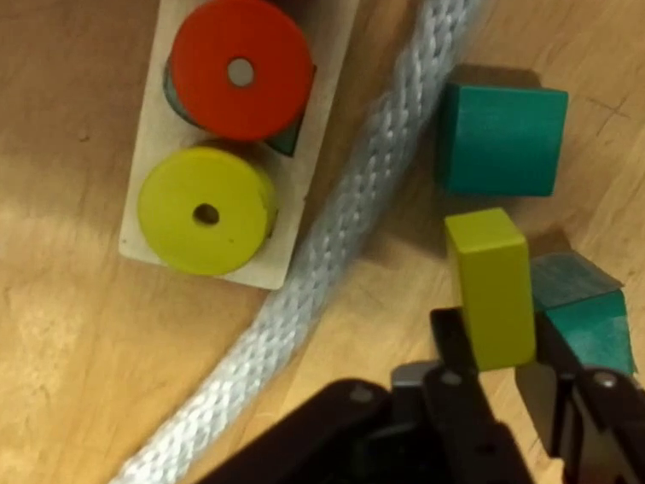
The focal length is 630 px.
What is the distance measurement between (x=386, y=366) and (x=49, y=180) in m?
0.13

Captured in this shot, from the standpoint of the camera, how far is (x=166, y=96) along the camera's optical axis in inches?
7.49

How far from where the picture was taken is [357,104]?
8.03 inches

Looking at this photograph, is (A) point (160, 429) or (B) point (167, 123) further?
(A) point (160, 429)

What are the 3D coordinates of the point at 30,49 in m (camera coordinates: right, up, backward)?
(-0.086, 0.057, -0.197)

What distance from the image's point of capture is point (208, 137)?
0.19 meters

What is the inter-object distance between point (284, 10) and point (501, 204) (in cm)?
9.6

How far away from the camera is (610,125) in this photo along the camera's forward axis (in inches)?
8.26

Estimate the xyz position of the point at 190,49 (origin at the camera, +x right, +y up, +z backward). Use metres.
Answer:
(-0.033, 0.049, -0.167)

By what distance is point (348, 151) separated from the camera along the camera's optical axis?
0.680ft

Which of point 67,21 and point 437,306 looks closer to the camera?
point 67,21

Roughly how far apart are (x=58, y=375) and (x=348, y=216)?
119mm

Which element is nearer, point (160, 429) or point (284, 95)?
point (284, 95)

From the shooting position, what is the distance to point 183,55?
167 millimetres

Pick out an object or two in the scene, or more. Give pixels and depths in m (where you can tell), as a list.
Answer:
- small yellow block [493, 289]: 0.147 m
- grey-white rope [359, 192]

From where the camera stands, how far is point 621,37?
0.661 feet

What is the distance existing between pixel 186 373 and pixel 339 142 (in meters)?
0.10

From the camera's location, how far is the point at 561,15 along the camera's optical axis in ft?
0.65
